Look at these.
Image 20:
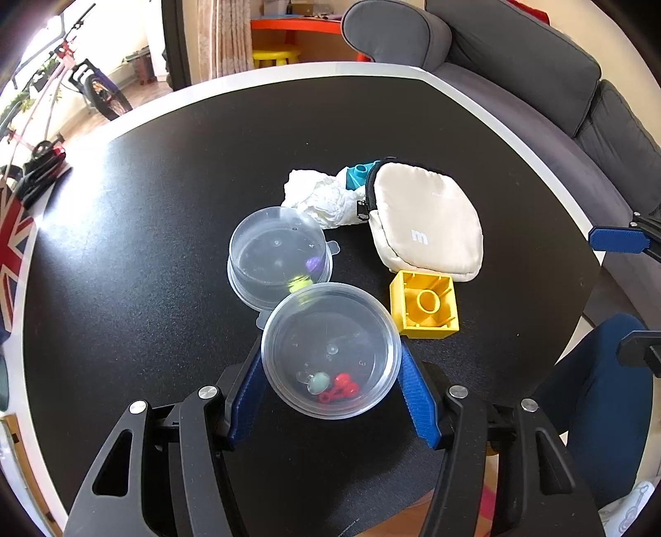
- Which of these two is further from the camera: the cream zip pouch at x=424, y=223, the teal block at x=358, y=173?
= teal block
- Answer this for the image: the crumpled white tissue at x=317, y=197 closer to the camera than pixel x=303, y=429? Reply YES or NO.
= NO
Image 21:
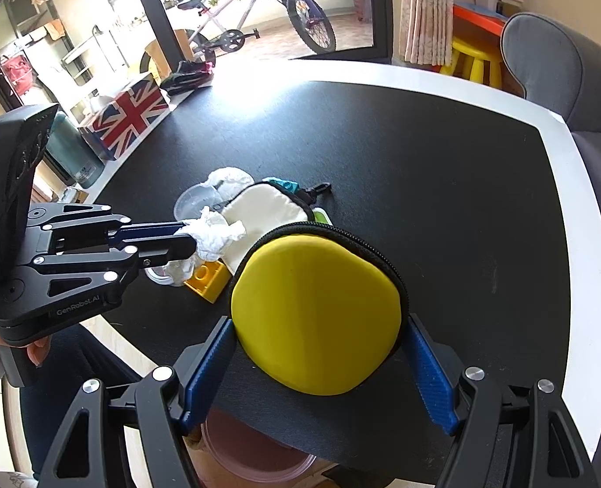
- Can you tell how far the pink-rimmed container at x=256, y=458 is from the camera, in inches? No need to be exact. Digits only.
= 16
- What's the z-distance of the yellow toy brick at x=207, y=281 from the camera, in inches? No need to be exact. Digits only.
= 8
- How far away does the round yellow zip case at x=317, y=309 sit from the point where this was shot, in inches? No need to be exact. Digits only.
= 4
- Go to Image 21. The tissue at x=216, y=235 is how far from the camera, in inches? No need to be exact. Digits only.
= 7
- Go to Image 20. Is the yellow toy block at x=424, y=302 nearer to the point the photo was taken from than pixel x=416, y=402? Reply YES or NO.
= NO
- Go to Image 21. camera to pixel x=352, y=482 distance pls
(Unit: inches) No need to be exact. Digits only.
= 14
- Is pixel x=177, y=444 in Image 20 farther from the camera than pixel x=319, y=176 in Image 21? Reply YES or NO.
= NO
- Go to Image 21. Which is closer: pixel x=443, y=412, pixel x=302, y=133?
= pixel x=443, y=412
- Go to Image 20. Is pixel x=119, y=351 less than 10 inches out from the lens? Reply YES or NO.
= YES
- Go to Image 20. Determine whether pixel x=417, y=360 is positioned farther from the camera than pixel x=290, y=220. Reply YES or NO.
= NO
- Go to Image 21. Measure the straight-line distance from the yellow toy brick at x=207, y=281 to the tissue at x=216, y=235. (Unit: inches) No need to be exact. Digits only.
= 2
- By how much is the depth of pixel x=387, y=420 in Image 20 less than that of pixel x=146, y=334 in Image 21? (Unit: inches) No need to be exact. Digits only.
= 4
